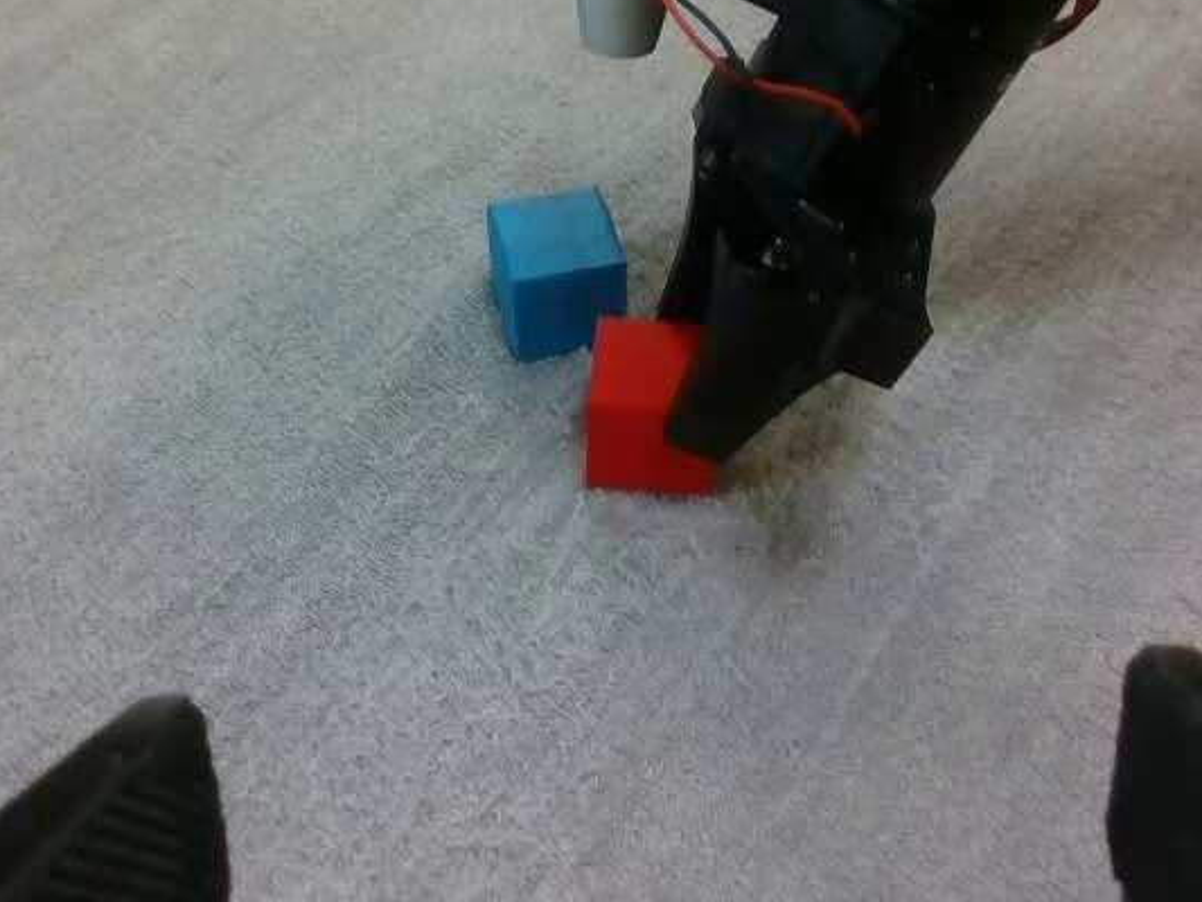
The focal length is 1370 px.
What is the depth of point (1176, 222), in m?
0.503
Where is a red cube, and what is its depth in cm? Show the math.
Location: (641, 359)
Edges: (651, 323), (651, 490)
Apparent size = 490 - 323 = 167 px
Physical size: about 5.2 cm
Depth = focal length * physical size / apparent size = 1370 * 5.2 / 167 = 42.7 cm
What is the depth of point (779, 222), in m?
0.341
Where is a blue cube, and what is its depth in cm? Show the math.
Location: (558, 258)
Edges: (548, 196), (572, 350)
Apparent size = sqrt((572 - 548)^2 + (350 - 196)^2) = 156 px
Physical size: about 5.2 cm
Depth = focal length * physical size / apparent size = 1370 * 5.2 / 156 = 45.7 cm
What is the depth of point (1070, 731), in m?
0.366
